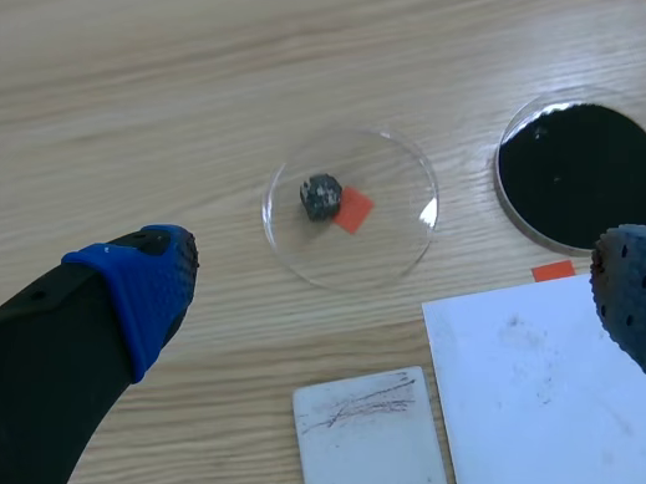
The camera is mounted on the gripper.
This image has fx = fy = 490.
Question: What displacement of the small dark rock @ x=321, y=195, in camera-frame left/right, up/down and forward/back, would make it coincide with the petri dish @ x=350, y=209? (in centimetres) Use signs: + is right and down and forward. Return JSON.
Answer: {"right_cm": 1.4, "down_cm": 0.5, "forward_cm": 2.1}

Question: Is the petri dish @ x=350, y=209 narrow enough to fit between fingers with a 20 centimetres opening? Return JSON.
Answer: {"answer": true}

